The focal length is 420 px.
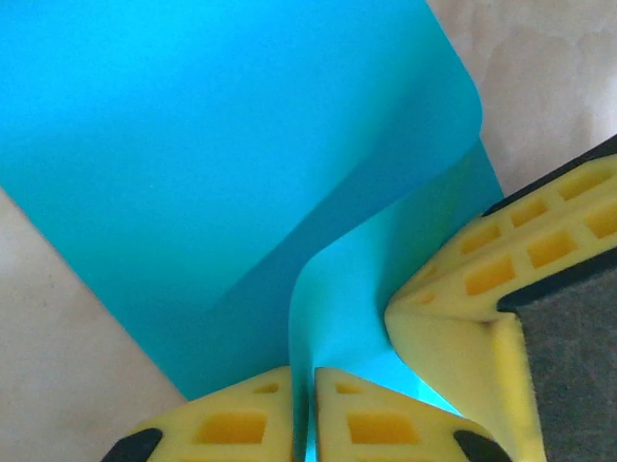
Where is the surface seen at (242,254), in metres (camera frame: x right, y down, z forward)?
(-0.014, 0.005, 0.086)

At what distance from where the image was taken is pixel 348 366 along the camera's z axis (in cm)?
9.8

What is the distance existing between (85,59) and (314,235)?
0.181 ft

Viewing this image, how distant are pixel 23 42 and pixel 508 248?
9.5cm

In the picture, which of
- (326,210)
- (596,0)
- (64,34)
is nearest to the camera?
(64,34)

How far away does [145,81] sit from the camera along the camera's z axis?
75 millimetres

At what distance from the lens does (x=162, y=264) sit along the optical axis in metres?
0.079

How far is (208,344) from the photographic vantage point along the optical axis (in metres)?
0.084

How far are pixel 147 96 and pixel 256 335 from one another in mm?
52

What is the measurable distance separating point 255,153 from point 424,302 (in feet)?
0.158

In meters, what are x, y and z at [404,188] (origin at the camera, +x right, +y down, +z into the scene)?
(0.024, -0.011, 0.103)

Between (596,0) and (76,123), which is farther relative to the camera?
(596,0)

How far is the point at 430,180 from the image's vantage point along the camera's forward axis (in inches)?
4.12

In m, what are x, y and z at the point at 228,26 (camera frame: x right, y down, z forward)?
(-0.016, -0.040, 0.082)

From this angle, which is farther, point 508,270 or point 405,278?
point 405,278

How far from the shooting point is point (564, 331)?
63mm

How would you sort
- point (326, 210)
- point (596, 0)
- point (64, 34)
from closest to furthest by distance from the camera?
point (64, 34)
point (326, 210)
point (596, 0)

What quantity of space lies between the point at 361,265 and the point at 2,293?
7.0 cm

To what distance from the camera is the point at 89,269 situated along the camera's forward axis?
0.241 feet

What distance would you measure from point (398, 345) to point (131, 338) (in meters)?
0.060

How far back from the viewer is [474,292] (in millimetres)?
86

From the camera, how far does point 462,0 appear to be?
108 millimetres

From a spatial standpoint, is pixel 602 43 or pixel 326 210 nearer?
pixel 326 210
